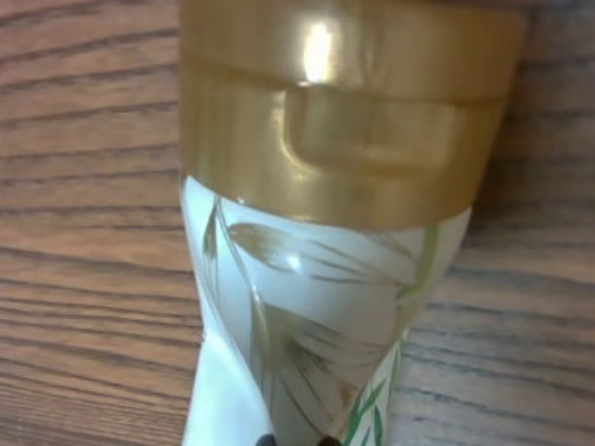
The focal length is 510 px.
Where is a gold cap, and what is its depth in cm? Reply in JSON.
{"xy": [346, 91], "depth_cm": 9.5}
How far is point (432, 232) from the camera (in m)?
0.104
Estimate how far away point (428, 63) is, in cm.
9.1
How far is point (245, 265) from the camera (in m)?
0.110
